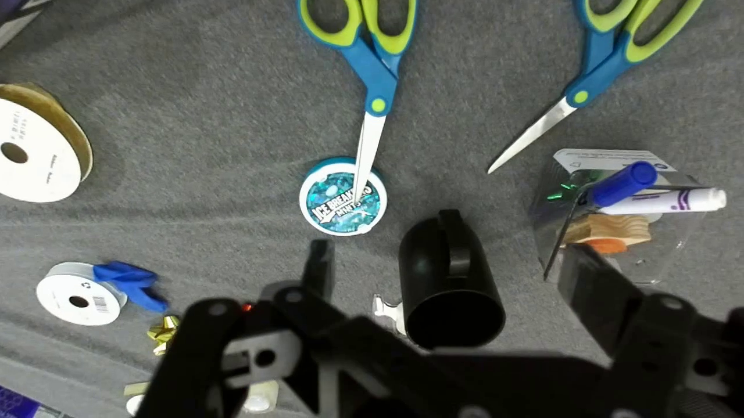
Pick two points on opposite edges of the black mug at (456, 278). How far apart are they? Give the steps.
Real size ≈ 7.8 cm
Edges: (400, 286), (491, 274)
Size in pixels = √((491 - 400)² + (286 - 274)²) = 92 px
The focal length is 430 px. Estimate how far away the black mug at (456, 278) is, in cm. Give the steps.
Depth = focal length × real size / size in pixels = 430 × 7.8 / 92 = 36.5 cm
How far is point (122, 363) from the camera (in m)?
0.562
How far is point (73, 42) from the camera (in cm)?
31.3
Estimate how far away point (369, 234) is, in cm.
43.0
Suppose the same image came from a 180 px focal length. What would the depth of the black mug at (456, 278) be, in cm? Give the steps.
Depth = focal length × real size / size in pixels = 180 × 7.8 / 92 = 15.3 cm
